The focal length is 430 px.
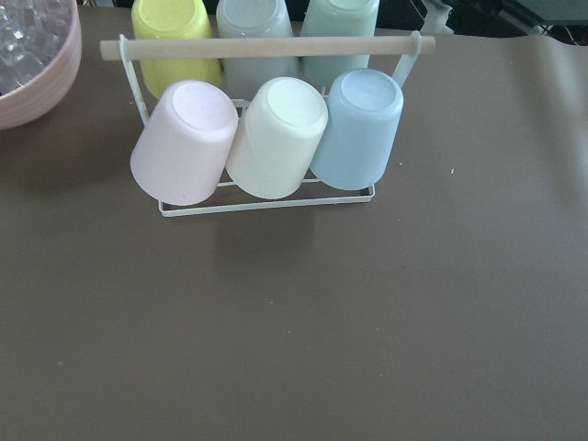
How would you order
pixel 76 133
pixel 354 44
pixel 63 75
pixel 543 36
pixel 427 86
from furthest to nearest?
pixel 543 36, pixel 427 86, pixel 76 133, pixel 63 75, pixel 354 44

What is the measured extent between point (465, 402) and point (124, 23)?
56.0 centimetres

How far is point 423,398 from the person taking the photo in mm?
411

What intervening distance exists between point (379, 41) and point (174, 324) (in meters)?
0.305

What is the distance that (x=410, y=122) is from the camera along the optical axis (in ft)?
1.675

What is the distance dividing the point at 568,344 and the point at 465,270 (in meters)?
0.130

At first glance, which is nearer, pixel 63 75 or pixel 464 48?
pixel 63 75

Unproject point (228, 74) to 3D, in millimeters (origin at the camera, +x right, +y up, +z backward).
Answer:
(-61, 137, -394)

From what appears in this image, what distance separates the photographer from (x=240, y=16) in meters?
0.334

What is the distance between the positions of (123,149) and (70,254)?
0.122 metres

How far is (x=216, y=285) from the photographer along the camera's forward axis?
1.383 feet

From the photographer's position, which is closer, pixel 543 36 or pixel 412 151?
pixel 412 151

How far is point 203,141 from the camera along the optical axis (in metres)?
0.302

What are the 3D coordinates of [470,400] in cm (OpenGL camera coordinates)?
(17.2, -17.3, -41.6)

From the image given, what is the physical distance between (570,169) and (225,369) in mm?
462

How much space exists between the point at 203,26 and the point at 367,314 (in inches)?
11.87

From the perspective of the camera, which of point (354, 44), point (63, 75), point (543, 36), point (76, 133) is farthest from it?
point (543, 36)

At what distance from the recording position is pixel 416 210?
0.474 metres

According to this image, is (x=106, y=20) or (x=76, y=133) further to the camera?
(x=106, y=20)

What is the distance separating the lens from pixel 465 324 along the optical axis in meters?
0.439

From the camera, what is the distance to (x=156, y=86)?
14.88 inches

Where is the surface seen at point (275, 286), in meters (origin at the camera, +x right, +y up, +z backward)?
(-0.019, -0.063, -0.429)

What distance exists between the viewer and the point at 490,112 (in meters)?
0.529
